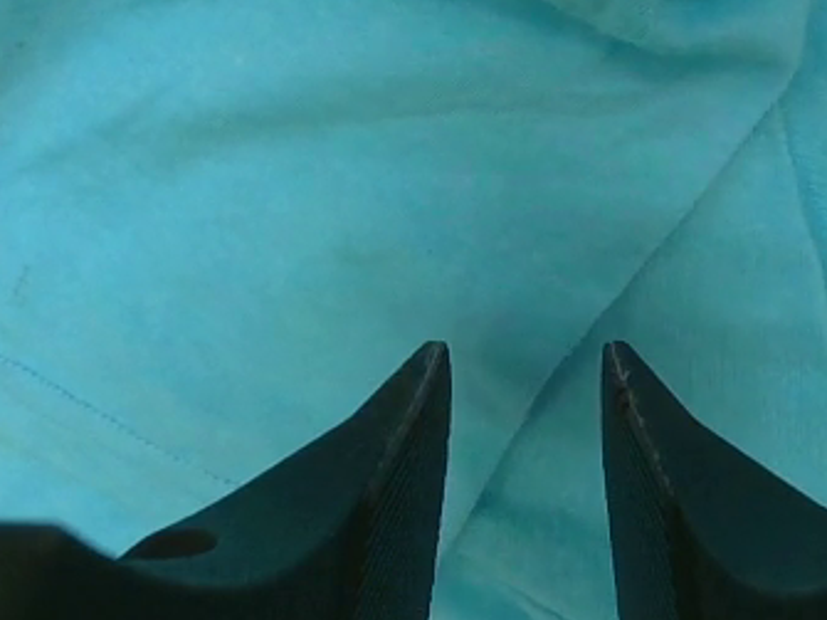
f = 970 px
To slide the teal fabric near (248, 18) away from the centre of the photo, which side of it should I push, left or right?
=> Right.
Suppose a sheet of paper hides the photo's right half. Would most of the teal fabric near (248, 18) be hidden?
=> No.
